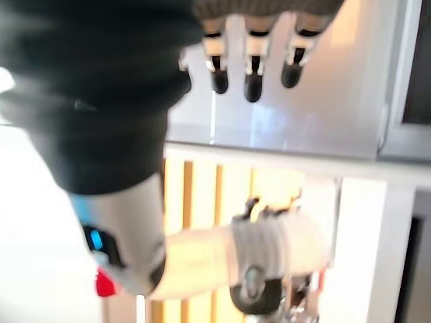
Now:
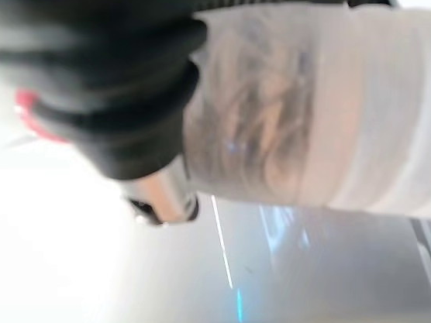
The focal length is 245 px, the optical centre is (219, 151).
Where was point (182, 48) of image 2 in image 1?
on the gripper
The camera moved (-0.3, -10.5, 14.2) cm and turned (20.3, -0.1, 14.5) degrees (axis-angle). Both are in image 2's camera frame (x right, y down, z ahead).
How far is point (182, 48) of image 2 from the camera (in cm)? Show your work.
Match in image 1: it moves with the camera, so can't triangulate
Depth ~ 6.1 cm
